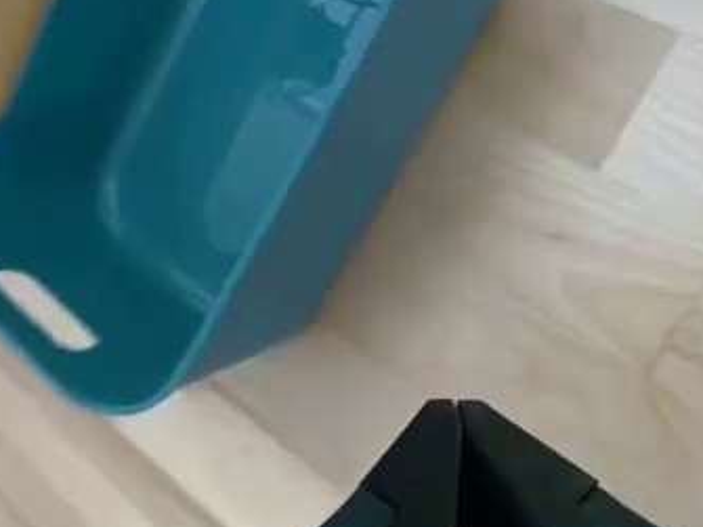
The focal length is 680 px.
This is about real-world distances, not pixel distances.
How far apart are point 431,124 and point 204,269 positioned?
0.11 meters

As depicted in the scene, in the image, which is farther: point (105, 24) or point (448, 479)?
point (105, 24)

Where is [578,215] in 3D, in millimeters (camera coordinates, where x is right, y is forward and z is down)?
(73, 214, -15)

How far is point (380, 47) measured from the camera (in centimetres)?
16.7

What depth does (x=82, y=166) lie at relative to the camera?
0.959ft

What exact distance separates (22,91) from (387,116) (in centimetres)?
14.8

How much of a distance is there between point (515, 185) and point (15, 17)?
186 millimetres

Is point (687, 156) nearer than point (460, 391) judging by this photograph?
Yes

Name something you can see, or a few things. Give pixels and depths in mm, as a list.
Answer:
- darker teal bin [210, 152]: 277 mm

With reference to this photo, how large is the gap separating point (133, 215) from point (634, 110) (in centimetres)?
20.1

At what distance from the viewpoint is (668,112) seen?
0.20m

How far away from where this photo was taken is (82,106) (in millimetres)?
279

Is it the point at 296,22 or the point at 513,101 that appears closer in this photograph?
the point at 513,101

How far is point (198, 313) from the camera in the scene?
270mm

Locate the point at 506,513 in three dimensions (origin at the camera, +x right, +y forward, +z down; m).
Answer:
(0.017, 0.070, 0.027)

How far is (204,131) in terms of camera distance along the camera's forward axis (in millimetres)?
279

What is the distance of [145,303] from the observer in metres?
0.26

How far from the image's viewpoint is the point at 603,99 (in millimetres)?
213
